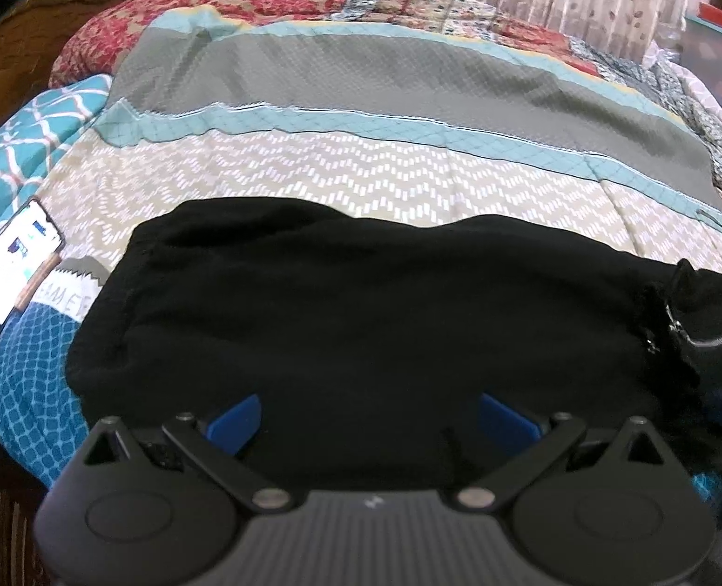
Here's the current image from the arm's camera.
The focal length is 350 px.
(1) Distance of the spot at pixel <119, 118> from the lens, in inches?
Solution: Approximately 17.8 inches
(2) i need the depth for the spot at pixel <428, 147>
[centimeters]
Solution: Approximately 40.4 centimeters
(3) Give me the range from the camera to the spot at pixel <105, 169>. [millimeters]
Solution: Approximately 396 millimeters
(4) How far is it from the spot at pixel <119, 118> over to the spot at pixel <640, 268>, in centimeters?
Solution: Approximately 77.1 centimeters
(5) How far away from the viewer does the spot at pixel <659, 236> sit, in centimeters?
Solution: Approximately 31.0 centimeters
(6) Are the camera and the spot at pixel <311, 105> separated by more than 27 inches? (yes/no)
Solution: No
